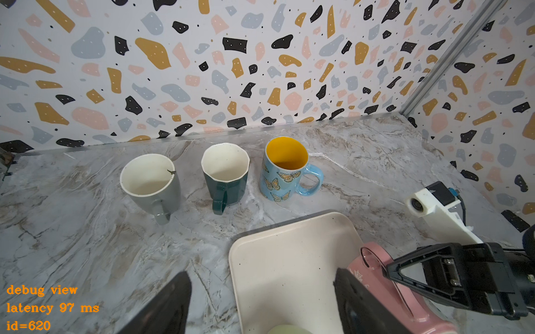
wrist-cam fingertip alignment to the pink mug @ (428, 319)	Right 7.7 inches; down 6.0 inches
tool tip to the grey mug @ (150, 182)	12.9 inches
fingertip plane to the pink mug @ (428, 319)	2.5 inches
